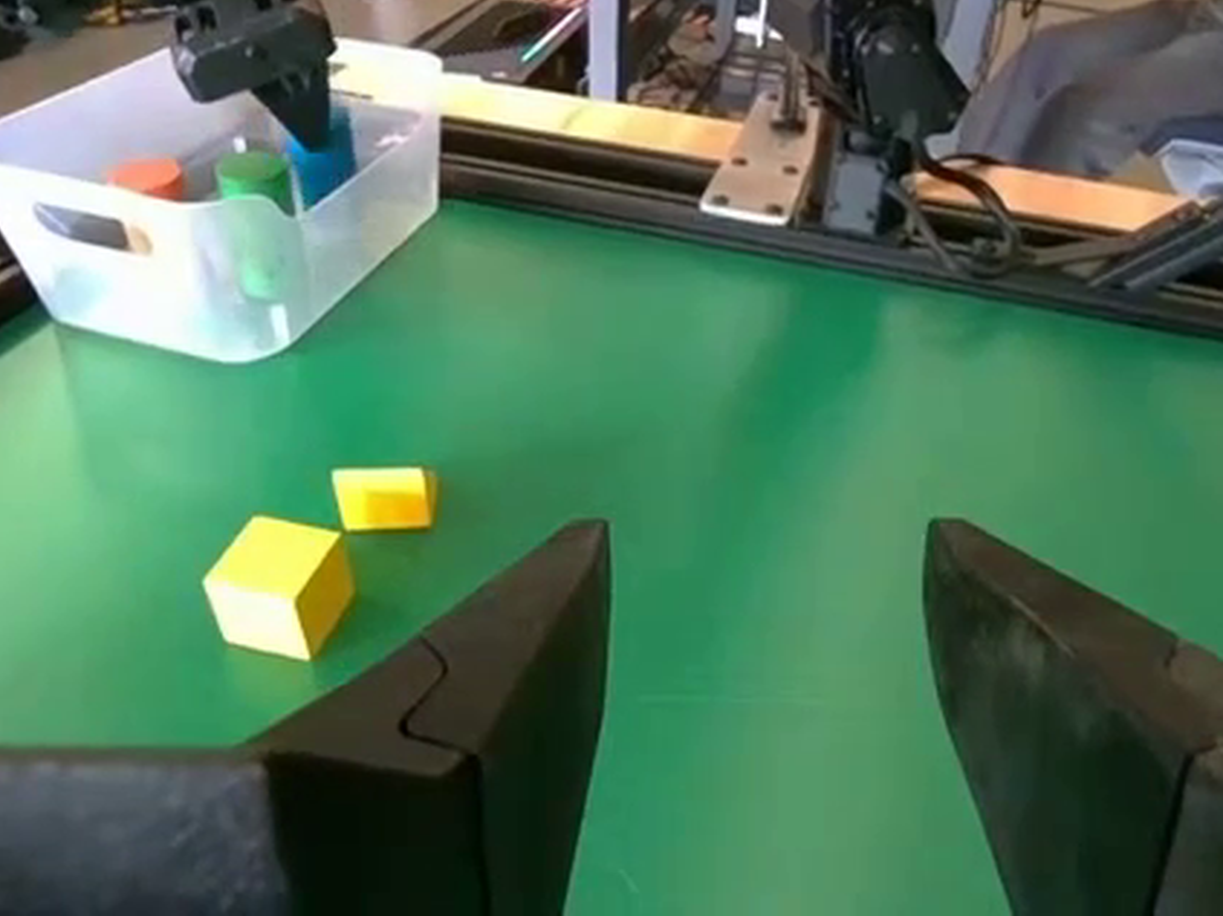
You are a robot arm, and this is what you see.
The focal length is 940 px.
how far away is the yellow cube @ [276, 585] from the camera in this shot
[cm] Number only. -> 27.4
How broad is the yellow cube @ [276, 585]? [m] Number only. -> 0.042
